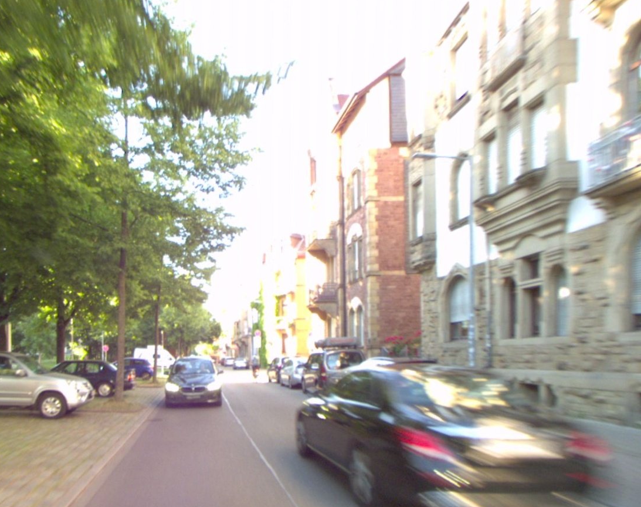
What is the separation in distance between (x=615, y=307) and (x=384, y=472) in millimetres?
9221

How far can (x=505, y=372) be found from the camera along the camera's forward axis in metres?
15.3

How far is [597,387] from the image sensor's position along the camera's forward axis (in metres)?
12.1

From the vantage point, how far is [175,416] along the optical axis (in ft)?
46.2

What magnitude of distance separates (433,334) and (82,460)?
14.2m

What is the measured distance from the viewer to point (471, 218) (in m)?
17.9

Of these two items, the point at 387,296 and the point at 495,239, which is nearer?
the point at 495,239

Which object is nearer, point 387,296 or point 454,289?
point 454,289

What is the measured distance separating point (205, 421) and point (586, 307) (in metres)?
8.83

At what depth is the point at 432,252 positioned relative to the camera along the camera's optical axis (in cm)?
1994

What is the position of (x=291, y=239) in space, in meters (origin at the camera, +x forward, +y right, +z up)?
(56.09, -3.45, 1.36)

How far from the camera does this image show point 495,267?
1633 centimetres

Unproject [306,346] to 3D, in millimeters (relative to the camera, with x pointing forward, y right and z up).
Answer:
(53927, -1767, -9259)

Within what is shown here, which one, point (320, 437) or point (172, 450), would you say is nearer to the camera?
point (320, 437)

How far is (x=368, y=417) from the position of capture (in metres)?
5.88

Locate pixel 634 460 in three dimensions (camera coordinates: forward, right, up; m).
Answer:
(9.28, 4.76, -3.31)

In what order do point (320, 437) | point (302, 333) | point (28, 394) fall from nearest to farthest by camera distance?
1. point (320, 437)
2. point (28, 394)
3. point (302, 333)

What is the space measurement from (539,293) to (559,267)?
95 centimetres

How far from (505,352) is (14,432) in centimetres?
1251

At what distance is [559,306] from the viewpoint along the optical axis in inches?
550

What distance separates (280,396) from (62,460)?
15.3m

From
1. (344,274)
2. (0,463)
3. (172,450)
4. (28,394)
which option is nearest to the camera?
(0,463)

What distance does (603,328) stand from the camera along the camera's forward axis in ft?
40.3
